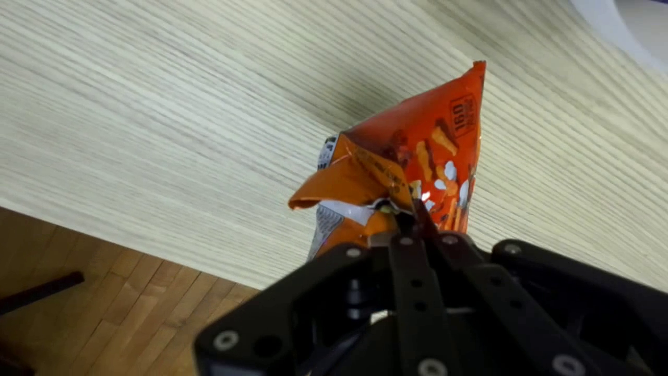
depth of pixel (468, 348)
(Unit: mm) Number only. 84
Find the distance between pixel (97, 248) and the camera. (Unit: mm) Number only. 1111
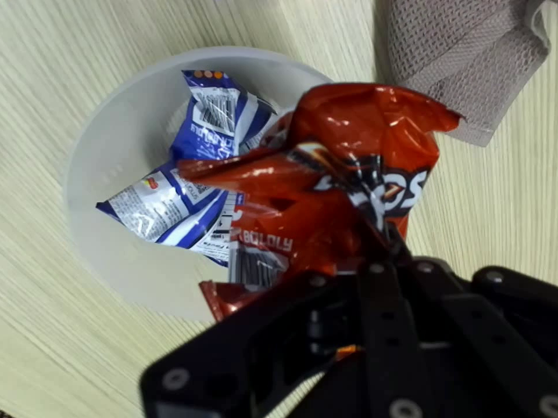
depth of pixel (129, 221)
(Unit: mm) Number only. 288
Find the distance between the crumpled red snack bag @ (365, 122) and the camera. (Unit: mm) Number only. 144
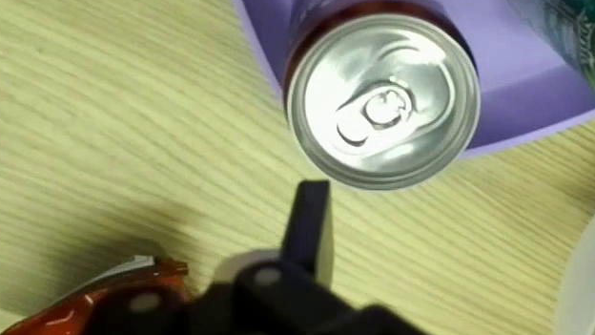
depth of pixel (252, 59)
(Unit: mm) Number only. 298
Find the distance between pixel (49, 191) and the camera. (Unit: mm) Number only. 326
